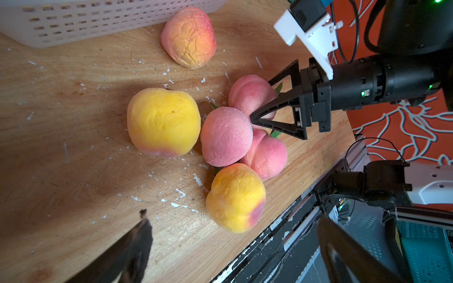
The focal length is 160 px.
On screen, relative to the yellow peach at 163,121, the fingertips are lower.
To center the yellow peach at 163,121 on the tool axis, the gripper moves 2.5 inches to the left and 1.2 inches up.
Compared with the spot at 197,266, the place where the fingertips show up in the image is higher.
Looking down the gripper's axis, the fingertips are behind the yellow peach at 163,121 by 3.3 inches.
